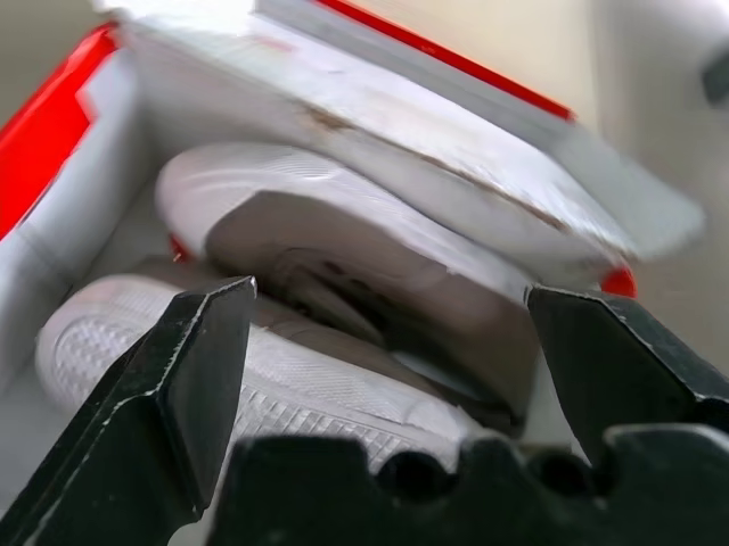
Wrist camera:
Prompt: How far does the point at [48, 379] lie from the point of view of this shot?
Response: About 14.3 cm

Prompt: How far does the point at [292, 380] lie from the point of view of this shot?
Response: About 14.2 cm

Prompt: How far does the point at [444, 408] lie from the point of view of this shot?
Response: About 15.5 cm

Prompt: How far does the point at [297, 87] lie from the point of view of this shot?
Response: About 14.2 cm

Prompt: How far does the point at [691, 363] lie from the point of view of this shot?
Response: About 6.2 cm

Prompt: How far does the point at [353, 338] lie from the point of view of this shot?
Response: About 17.5 cm

